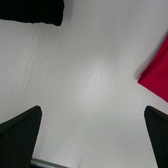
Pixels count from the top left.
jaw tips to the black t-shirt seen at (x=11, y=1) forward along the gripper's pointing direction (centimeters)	17.9
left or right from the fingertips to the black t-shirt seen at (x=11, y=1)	left
